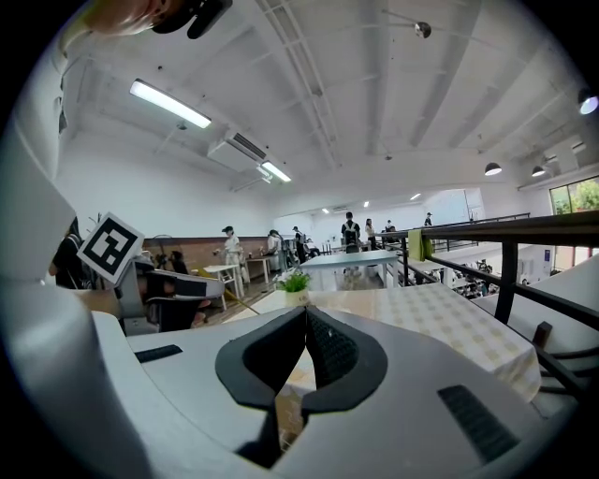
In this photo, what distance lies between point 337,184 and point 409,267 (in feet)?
8.278

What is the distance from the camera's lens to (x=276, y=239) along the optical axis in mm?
2855

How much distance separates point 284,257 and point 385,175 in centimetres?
283.0

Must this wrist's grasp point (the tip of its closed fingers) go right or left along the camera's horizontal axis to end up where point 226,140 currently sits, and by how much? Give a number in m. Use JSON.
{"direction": "left", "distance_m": 0.914}

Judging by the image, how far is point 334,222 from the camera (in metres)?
3.926

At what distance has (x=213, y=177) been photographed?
7.424 ft

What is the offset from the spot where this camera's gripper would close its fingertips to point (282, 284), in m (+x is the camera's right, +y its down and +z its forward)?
(-0.074, 0.108, 0.378)

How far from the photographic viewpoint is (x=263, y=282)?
2826 millimetres

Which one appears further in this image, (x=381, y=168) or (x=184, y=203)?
(x=381, y=168)

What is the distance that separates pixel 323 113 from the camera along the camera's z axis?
157.4cm

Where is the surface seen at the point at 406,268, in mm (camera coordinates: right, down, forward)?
(982, 275, 1184)

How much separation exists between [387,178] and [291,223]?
2.652m

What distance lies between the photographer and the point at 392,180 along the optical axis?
8.739 ft

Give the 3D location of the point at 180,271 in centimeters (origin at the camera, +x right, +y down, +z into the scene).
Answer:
(-121.8, 31.4, 109.9)

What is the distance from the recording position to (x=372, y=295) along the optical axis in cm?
45.7

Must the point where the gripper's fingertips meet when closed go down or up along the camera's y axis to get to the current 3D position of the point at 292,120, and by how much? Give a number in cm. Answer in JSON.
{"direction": "up", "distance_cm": 178.2}

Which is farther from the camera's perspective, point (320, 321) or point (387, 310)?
point (387, 310)

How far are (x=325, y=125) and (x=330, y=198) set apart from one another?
5.420 feet

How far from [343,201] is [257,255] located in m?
2.346

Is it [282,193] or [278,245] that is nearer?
[278,245]

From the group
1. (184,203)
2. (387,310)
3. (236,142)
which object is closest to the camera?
(387,310)

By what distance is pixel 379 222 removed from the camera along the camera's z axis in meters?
3.575

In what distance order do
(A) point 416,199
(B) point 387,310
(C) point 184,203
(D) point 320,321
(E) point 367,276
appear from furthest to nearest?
(A) point 416,199
(E) point 367,276
(C) point 184,203
(B) point 387,310
(D) point 320,321

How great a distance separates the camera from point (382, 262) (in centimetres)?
114.6

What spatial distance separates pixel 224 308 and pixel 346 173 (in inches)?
136.20

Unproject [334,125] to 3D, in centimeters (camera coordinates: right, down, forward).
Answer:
(45.4, -175.5, 181.0)

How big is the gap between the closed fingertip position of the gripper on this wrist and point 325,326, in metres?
0.032
